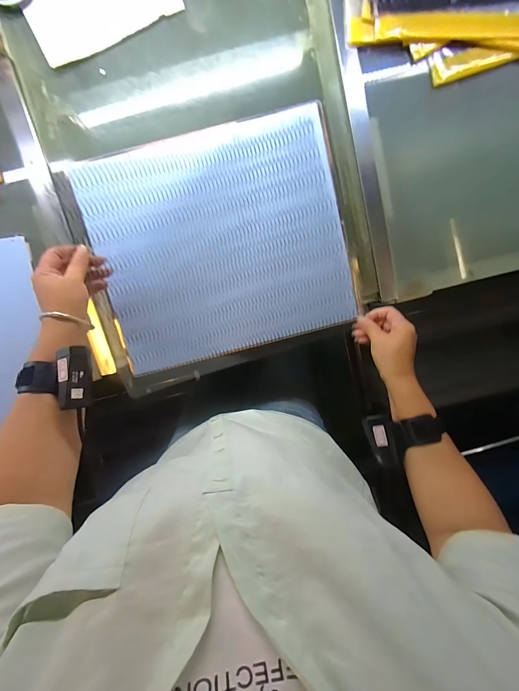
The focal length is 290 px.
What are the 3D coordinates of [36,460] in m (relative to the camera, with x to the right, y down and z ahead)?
(-0.254, 0.131, 0.326)

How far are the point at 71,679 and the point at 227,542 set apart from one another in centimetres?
9.9

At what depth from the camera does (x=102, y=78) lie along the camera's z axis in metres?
0.43

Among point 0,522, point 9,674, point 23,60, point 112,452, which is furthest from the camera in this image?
point 112,452

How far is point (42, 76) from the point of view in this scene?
424 mm

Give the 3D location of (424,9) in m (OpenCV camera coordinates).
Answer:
(0.239, -0.487, 0.416)

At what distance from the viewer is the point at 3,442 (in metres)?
0.31

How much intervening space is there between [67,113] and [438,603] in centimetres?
71.5

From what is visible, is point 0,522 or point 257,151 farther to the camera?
point 257,151

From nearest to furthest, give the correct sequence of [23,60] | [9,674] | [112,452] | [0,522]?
[9,674] → [0,522] → [23,60] → [112,452]

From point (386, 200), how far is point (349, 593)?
0.52m

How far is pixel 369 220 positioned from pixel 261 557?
0.48 meters

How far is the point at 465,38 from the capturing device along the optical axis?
1.406 feet

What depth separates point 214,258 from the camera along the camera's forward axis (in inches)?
18.85

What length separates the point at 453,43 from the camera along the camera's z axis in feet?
1.44

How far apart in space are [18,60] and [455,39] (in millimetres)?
645

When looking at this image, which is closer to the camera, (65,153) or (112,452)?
(65,153)

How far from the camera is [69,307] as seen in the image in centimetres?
37.4

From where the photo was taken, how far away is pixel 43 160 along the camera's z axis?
1.453ft

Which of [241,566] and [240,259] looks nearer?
[241,566]

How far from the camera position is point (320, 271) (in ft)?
1.58

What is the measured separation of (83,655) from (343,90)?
2.203ft

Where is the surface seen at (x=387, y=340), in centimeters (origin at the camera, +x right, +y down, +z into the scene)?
(19.5, -0.8, 43.5)
